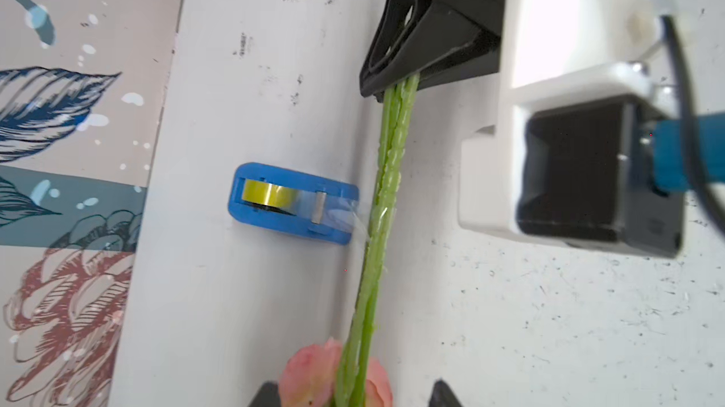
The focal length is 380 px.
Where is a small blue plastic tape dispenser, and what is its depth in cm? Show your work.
Position in the image: (296, 203)
Edge pixels: (231, 188), (354, 216)
Span in pixels = √((354 - 231)² + (216 - 188)²) = 126 px
Actual span ≈ 12.2 cm
Depth = focal length × actual span / span in pixels = 380 × 12.2 / 126 = 36.8 cm
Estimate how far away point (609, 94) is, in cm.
8.6
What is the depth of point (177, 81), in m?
0.54
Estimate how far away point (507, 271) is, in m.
0.28
